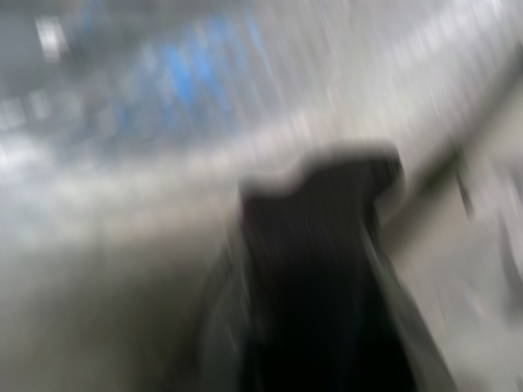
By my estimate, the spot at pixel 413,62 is 19 cm from the camera.
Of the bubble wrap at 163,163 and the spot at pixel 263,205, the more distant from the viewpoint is the bubble wrap at 163,163.
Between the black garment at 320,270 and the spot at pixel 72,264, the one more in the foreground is the black garment at 320,270.
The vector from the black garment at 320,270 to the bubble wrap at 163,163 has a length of 8 cm.
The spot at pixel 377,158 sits 9 cm from the camera.
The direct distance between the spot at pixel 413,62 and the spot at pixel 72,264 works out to 19 cm.
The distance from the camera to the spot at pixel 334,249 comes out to 6 cm.
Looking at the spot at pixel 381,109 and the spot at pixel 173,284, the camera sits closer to the spot at pixel 173,284.
